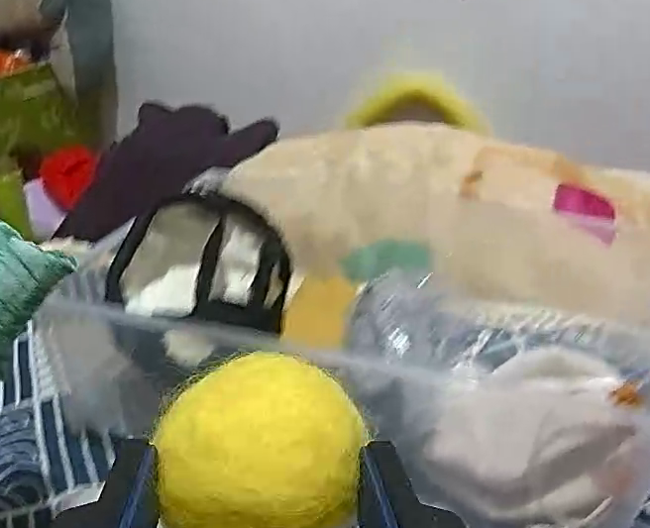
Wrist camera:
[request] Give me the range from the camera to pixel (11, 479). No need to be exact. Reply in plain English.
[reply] Maybe 24 cm.
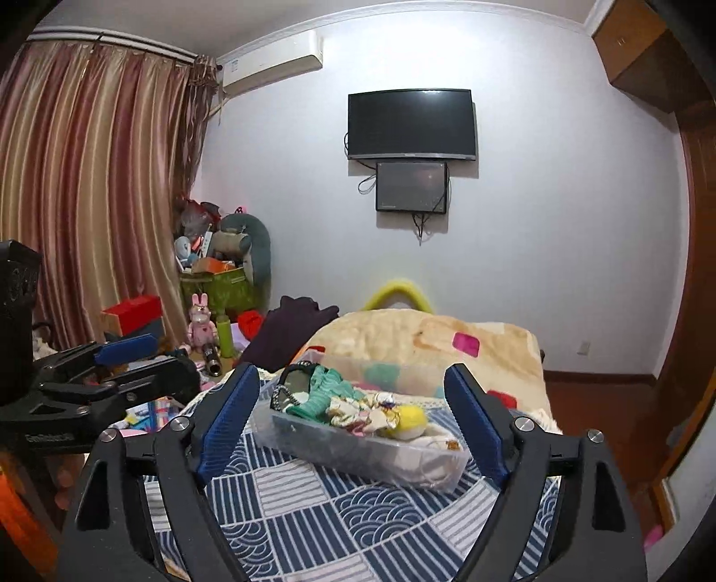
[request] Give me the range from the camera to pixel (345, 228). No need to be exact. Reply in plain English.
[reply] Maybe 165 cm.
